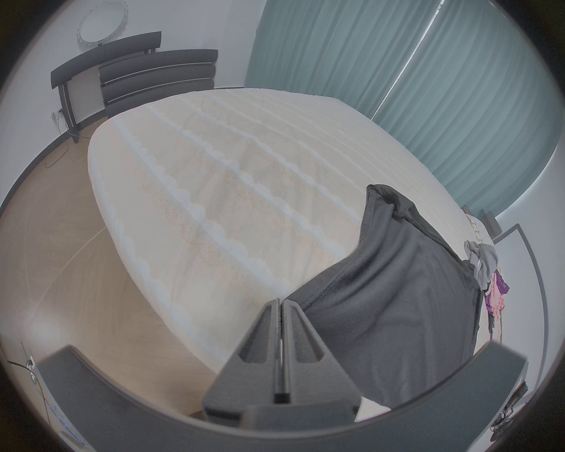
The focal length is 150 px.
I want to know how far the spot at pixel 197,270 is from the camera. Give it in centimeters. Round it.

12 centimeters.

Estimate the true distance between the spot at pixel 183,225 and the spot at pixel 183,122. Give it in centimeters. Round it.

22 centimeters.

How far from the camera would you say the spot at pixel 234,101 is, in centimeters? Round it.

31 centimeters.

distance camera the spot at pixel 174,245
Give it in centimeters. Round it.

12 centimeters.

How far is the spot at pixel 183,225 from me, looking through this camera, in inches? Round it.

5 inches.

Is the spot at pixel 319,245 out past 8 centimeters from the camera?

Yes.

